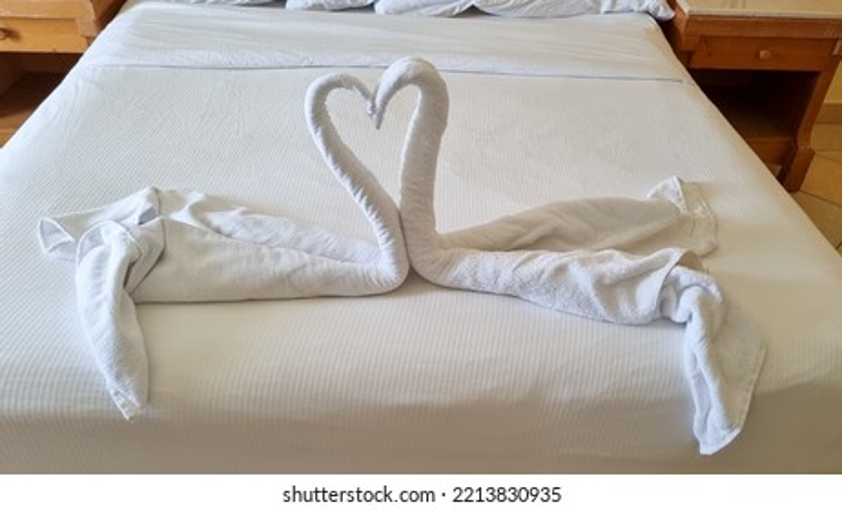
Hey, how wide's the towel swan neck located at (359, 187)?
Around 5 cm across.
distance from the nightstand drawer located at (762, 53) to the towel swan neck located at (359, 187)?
~158 cm
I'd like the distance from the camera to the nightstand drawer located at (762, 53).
Roughly 250 cm from the viewpoint.
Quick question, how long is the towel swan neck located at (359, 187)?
It's 35 cm long.
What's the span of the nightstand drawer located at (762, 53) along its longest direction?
I'd say 39 cm.
